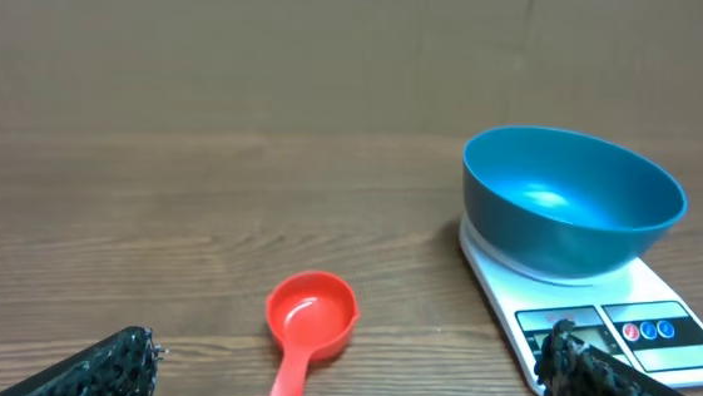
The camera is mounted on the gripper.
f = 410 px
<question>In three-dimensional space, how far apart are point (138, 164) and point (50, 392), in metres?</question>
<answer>0.510</answer>
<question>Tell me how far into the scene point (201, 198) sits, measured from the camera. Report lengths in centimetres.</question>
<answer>45.9</answer>
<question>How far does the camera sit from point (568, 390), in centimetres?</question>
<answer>8.6</answer>
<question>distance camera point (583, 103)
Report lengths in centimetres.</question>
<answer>62.6</answer>
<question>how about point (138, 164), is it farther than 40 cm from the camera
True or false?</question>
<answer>true</answer>
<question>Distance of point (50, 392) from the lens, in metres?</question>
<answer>0.065</answer>
